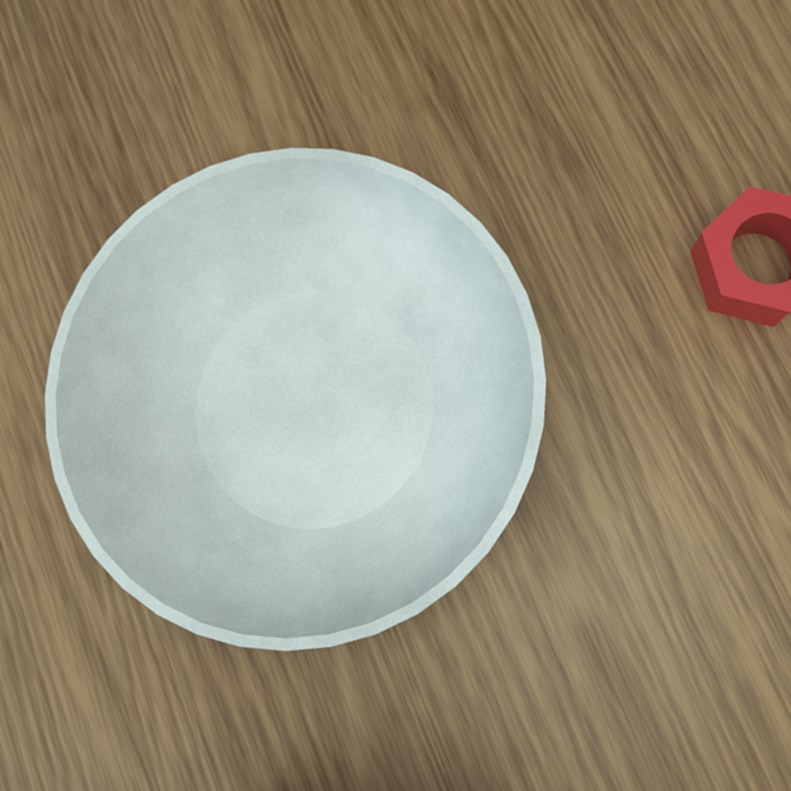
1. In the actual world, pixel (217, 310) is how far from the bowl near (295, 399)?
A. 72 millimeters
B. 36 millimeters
B
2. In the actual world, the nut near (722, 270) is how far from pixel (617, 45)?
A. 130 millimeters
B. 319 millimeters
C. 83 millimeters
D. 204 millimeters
C
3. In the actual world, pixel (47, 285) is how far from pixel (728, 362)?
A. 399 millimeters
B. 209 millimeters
B
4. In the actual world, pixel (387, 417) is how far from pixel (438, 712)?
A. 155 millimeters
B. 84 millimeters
B
